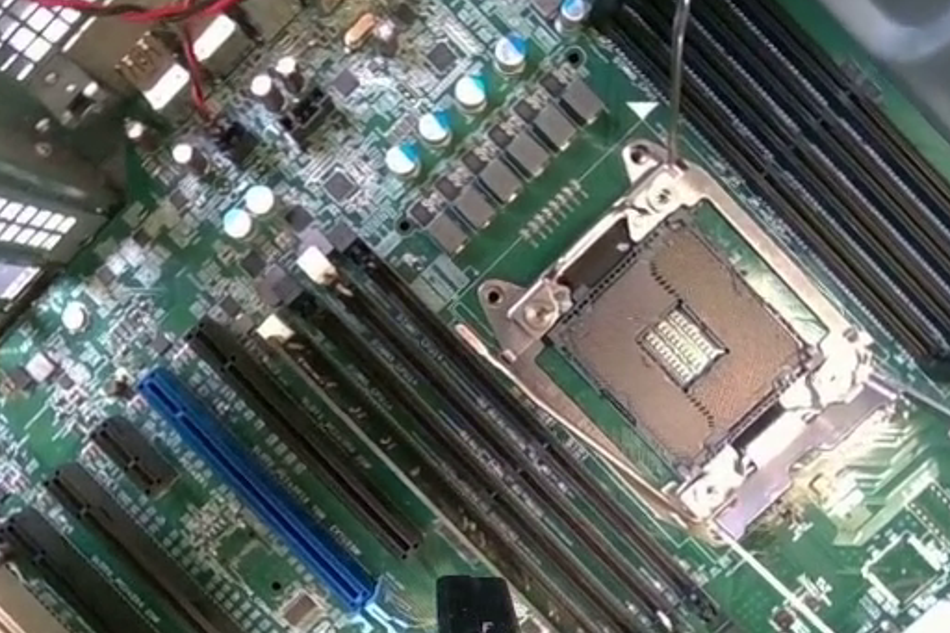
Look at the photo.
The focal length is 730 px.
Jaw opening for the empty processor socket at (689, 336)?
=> 2.3 in, roughly.
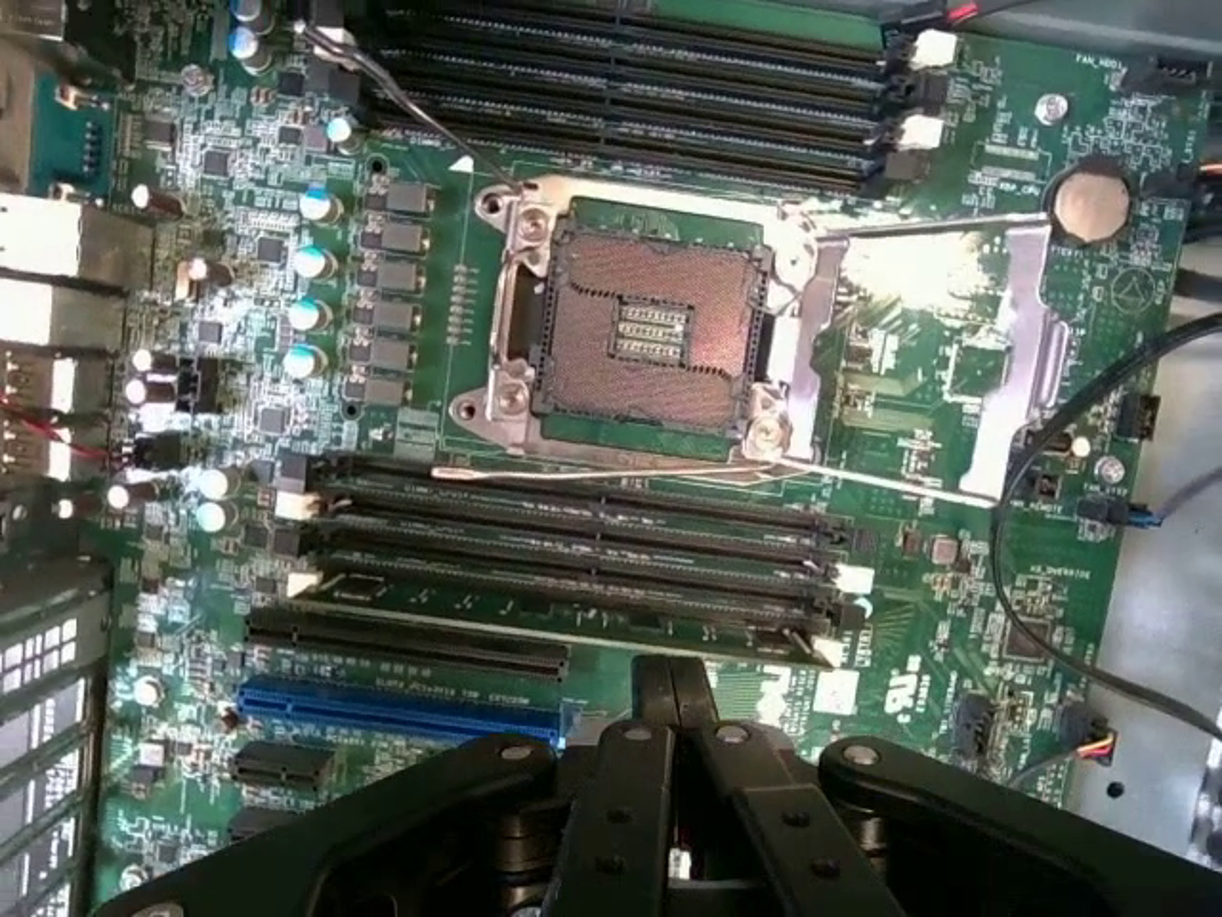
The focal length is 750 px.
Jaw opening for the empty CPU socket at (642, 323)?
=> 2.3 in, roughly.
